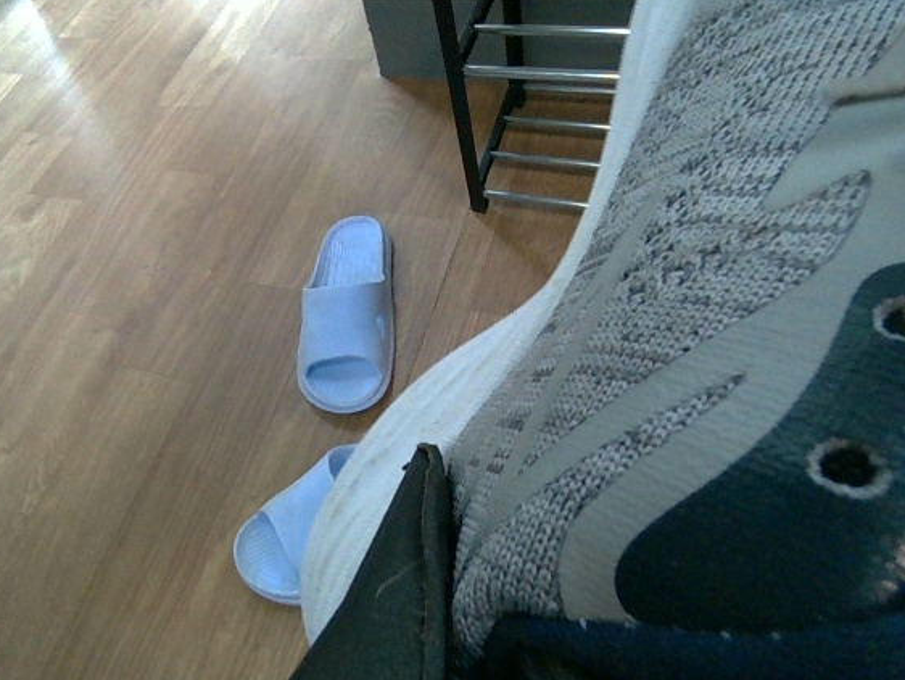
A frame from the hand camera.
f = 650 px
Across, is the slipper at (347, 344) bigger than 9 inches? Nope
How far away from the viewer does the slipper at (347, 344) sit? Around 25.1 inches.
